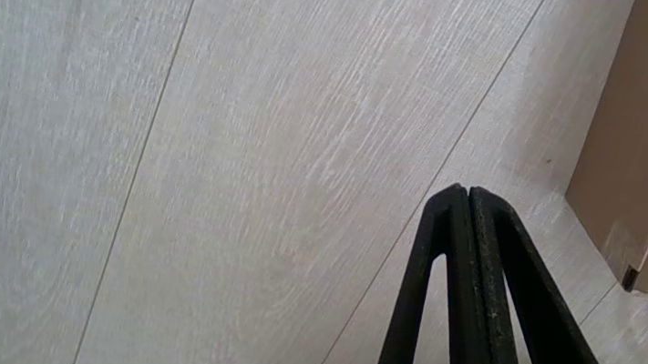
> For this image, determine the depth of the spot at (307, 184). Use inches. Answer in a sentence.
From the lens, the spot at (307, 184) is about 17.5 inches away.
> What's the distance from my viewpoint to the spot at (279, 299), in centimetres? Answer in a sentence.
The camera sees the spot at (279, 299) at a depth of 50.1 centimetres.
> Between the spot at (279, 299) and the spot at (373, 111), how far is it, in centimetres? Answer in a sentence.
In the real scene, the spot at (373, 111) and the spot at (279, 299) are separated by 18.7 centimetres, point to point.
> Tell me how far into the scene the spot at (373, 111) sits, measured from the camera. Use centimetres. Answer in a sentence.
The spot at (373, 111) appears at a camera distance of 41.2 centimetres.
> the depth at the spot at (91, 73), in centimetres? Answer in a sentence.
Relative to the camera, the spot at (91, 73) sits at a depth of 41.7 centimetres.
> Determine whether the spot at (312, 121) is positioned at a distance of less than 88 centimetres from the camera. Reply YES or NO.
YES.
